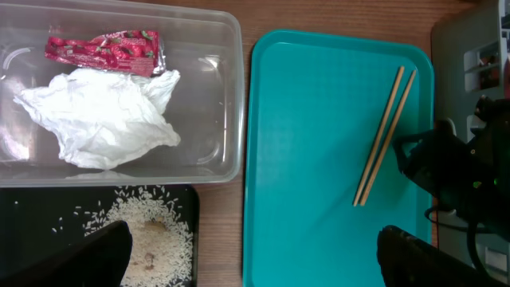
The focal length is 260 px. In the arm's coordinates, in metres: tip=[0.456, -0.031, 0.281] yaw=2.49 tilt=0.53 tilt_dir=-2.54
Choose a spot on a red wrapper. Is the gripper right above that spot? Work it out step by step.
Red wrapper: at (123, 51)
Where the gripper would land: (220, 180)
Offset right in the picture ~ -0.122 m
Offset up in the picture ~ 0.158 m
Picture right, in the arm's axes = (cos(yaw), sin(yaw)) = (cos(2.49), sin(2.49)) = (-0.795, 0.606)
Picture up, in the arm's axes = (-sin(yaw), cos(yaw)) = (-0.606, -0.795)
Move = offset right * picture right + offset up * picture up = -0.122 * (-0.795, 0.606) + 0.158 * (-0.606, -0.795) = (0.001, -0.200) m
New position = tip + move = (0.456, -0.031) + (0.001, -0.200) = (0.457, -0.231) m
Length of the move = sqrt(0.001**2 + (-0.200)**2) = 0.200 m
Lined up (within 0.02 m)? 0.200 >= 0.02, so no
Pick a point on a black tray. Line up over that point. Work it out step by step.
Black tray: at (30, 242)
Where the gripper would land: (220, 180)
Offset right in the picture ~ -0.241 m
Offset up in the picture ~ -0.085 m
Picture right, in the arm's axes = (cos(yaw), sin(yaw)) = (cos(2.49), sin(2.49)) = (-0.795, 0.606)
Picture up, in the arm's axes = (-sin(yaw), cos(yaw)) = (-0.606, -0.795)
Move = offset right * picture right + offset up * picture up = -0.241 * (-0.795, 0.606) + (-0.085) * (-0.606, -0.795) = (0.243, -0.078) m
New position = tip + move = (0.456, -0.031) + (0.243, -0.078) = (0.699, -0.109) m
Length of the move = sqrt(0.243**2 + (-0.078)**2) = 0.255 m
Lined up before the move (within 0.02 m)? 0.255 >= 0.02, so no
